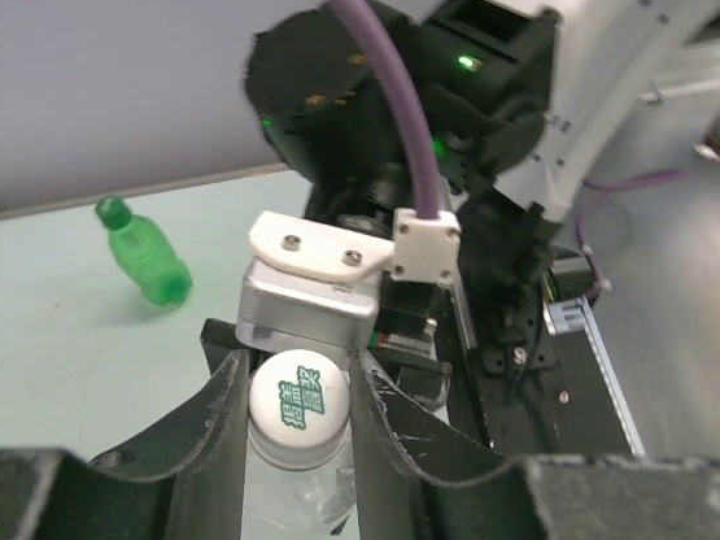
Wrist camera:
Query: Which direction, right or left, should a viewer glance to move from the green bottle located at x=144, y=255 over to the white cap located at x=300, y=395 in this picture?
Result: right
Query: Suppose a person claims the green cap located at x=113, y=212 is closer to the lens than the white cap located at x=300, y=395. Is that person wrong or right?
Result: wrong
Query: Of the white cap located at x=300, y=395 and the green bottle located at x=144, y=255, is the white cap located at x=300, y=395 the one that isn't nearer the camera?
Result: no
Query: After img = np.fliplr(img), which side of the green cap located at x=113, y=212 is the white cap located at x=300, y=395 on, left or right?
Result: left
